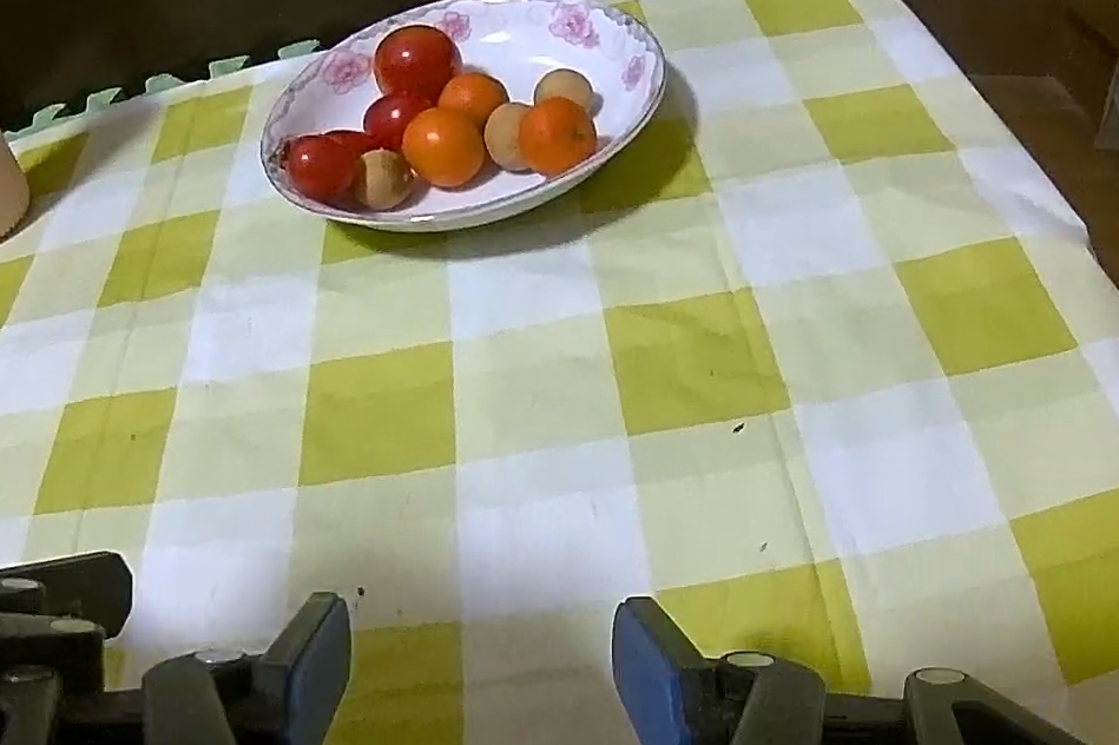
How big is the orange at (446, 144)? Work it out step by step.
True size ≈ 3.2 cm
Edge pixels: (418, 173), (472, 119)
Size in pixels = sqrt((472 - 418)^2 + (173 - 119)^2) = 76 px
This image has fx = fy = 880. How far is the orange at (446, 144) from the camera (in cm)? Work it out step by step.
Depth = focal length * true size / size in pixels = 880 * 3.2 / 76 = 37.1 cm
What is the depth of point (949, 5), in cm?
79.5
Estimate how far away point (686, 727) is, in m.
0.095
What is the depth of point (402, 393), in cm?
31.6
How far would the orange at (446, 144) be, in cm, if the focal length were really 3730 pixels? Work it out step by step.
Depth = focal length * true size / size in pixels = 3730 * 3.2 / 76 = 157.1 cm
